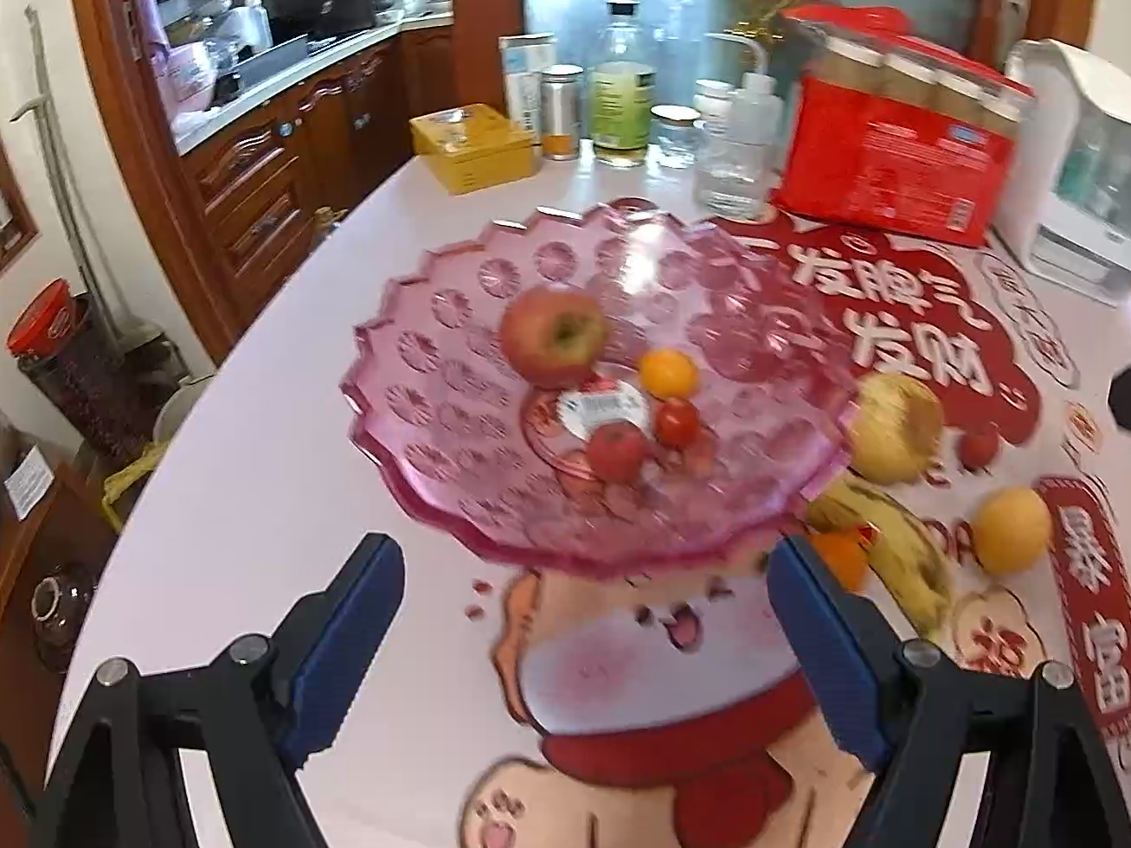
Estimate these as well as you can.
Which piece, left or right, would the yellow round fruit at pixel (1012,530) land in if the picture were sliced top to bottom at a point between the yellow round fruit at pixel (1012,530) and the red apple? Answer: Right.
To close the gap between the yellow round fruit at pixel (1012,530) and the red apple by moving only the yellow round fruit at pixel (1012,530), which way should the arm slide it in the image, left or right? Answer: Left.
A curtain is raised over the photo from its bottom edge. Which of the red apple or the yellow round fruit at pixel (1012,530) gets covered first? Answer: The yellow round fruit.
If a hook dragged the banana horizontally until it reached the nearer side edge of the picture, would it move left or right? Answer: Right.
